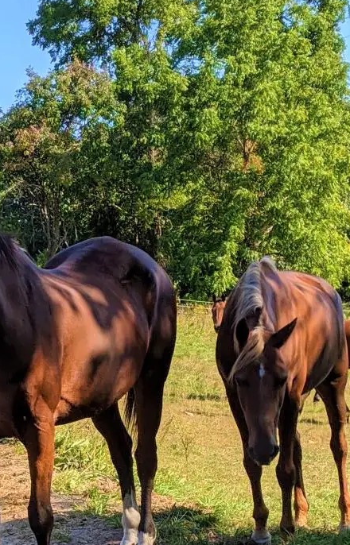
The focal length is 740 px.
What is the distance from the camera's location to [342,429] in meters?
6.55

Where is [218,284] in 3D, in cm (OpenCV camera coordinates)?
(136, 38, 2341)

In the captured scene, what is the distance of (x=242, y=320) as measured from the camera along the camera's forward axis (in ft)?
16.1

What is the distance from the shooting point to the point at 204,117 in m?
23.8

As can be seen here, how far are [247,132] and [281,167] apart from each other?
1609 millimetres

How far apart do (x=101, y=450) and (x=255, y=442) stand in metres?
3.12

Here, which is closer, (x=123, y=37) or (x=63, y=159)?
(x=63, y=159)

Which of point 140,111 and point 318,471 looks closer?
point 318,471

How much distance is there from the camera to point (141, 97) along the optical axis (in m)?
26.2

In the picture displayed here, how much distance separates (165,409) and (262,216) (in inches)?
552

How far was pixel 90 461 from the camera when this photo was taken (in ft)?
22.8

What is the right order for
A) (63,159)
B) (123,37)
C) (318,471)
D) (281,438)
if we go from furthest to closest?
(123,37) → (63,159) → (318,471) → (281,438)

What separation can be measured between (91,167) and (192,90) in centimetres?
477

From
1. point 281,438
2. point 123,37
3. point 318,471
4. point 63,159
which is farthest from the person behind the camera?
point 123,37

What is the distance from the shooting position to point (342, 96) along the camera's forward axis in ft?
103

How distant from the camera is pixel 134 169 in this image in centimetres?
2694

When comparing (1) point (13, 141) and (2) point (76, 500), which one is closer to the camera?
(2) point (76, 500)

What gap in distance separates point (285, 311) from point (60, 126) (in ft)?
75.3

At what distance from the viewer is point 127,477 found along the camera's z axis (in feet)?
16.8

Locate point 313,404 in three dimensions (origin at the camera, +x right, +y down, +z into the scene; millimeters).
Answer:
(2302, 2196, 12524)

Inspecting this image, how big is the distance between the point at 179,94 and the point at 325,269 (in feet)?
25.1

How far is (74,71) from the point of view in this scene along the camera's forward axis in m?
27.6

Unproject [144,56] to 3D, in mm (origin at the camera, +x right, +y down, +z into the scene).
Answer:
(-1207, -8538, 29042)
